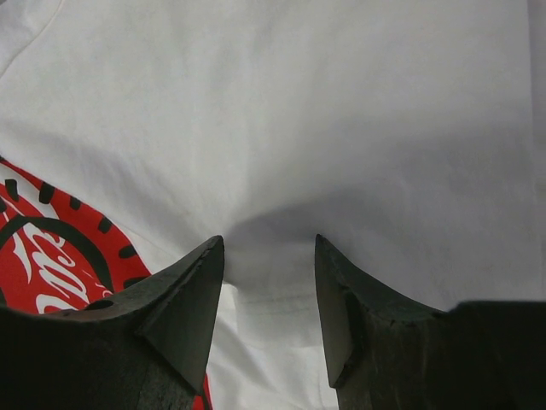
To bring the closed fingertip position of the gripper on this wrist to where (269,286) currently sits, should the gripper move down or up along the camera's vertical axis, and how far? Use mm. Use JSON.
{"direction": "down", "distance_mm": 23}

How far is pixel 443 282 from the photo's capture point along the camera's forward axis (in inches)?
5.56

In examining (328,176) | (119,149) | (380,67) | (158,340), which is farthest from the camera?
(119,149)

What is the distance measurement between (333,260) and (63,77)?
0.486 ft

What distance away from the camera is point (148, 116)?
15.0cm

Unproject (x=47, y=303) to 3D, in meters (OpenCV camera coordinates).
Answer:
(-0.160, 0.069, 0.228)

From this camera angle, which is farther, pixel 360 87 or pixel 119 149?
pixel 119 149

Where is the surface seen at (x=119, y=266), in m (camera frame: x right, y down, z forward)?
(-0.088, 0.034, 0.183)

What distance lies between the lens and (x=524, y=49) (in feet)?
0.34

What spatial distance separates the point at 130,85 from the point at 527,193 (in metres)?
0.16

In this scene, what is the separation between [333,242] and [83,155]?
0.435ft

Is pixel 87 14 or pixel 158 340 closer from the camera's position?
pixel 158 340

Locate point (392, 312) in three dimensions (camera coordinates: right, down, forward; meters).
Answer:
(0.023, 0.022, 0.069)

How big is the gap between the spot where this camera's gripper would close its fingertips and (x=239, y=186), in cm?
2.9

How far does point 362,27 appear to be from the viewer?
0.11 meters

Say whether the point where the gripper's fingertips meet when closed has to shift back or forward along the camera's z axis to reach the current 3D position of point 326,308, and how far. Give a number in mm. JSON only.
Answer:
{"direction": "back", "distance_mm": 42}

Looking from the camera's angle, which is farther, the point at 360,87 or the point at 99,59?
the point at 99,59

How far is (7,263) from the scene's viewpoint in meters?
0.22

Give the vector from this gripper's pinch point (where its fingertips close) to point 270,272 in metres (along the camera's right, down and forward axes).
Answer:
(0.001, 0.016, 0.016)

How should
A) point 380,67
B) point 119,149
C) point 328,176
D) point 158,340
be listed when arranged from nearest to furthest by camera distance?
point 158,340
point 380,67
point 328,176
point 119,149

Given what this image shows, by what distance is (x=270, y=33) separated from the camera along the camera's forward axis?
122 mm

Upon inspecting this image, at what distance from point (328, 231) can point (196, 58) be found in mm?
90

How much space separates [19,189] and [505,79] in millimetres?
229

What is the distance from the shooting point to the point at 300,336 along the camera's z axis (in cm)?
17.6

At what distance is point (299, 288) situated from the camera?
0.538 feet

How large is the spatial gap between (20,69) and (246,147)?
0.391ft

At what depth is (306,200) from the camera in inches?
5.67
